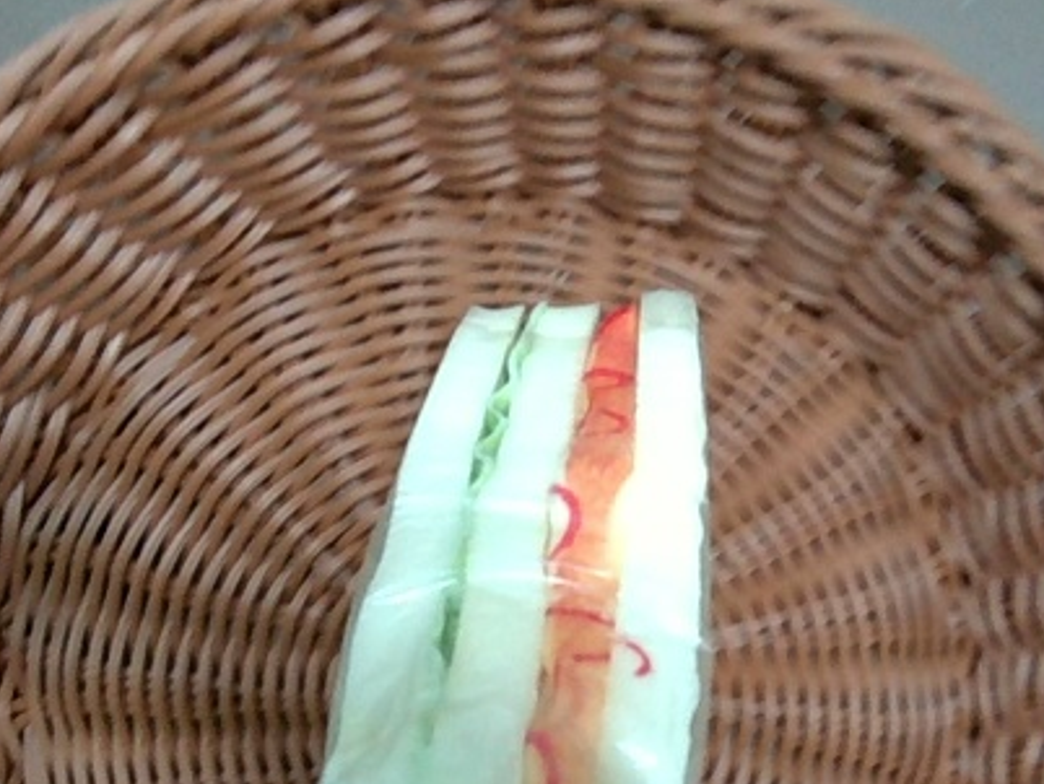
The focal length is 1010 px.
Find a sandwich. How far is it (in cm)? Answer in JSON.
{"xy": [536, 676], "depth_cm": 13.3}
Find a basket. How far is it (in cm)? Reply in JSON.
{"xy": [55, 419], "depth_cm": 21.8}
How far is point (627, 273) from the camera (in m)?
0.221
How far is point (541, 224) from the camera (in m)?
0.222
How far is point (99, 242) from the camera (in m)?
0.201
